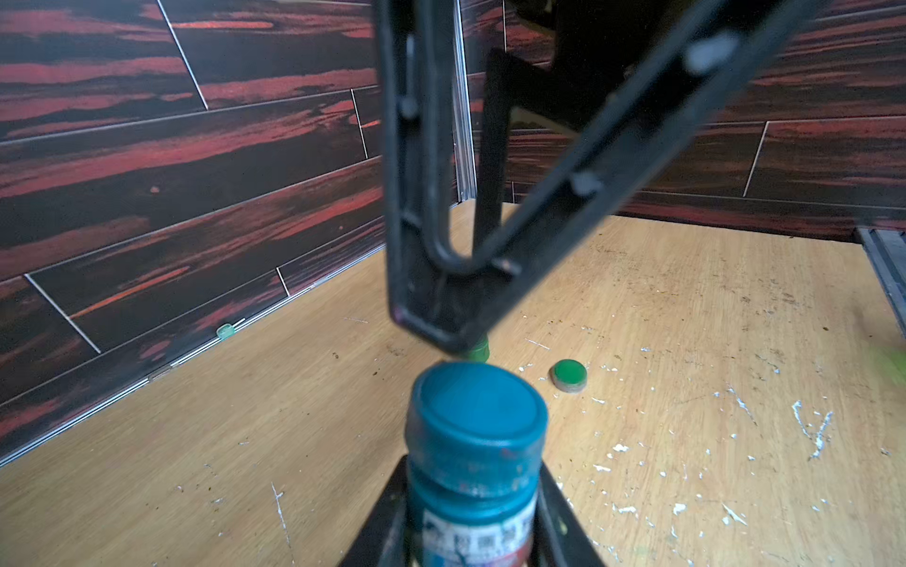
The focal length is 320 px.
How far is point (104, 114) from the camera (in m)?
0.338
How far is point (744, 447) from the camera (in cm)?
25.4
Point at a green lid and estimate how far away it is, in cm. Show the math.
Pixel: (567, 373)
Endpoints: (550, 376), (586, 376)
Size in the image = 586 - 550 = 36 px
Actual size: about 3.5 cm
Distance = focal length * actual size / size in the image = 320 * 3.5 / 36 = 31.1 cm
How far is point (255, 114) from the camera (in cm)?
44.7
